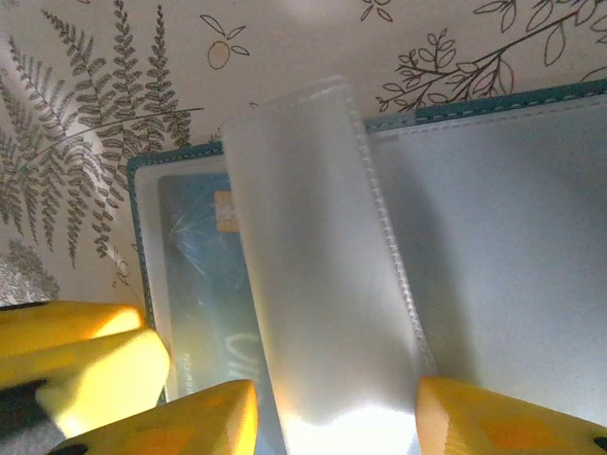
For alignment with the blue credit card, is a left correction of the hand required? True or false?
true

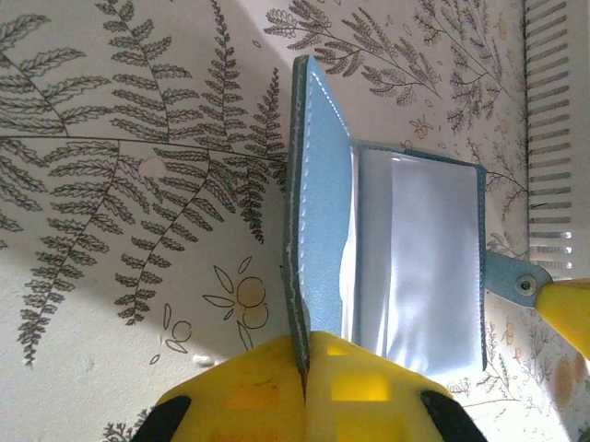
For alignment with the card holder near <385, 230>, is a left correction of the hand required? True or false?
false

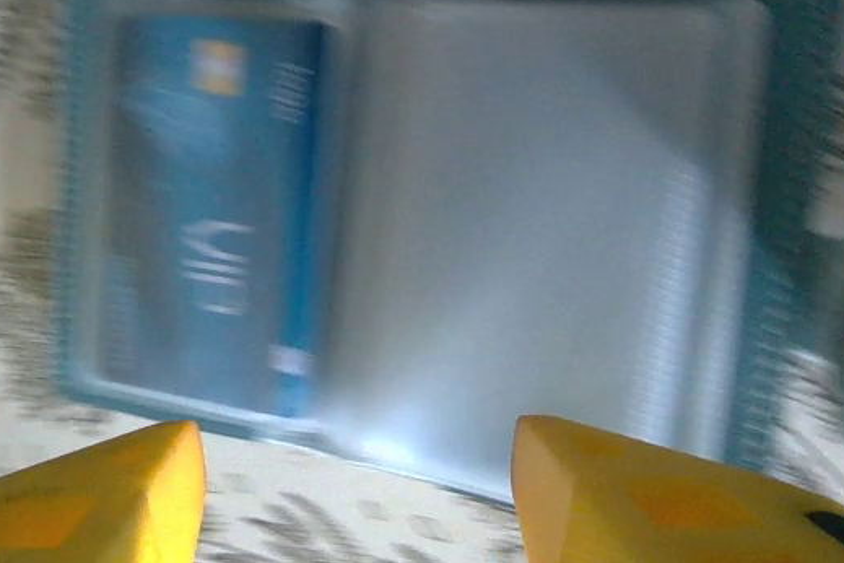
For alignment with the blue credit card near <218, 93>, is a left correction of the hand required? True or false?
true

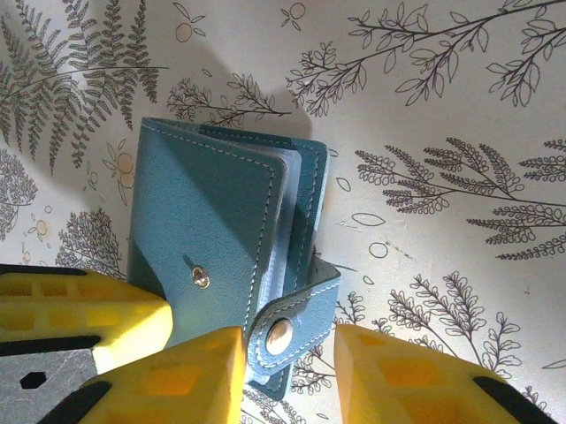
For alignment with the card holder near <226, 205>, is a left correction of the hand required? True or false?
true

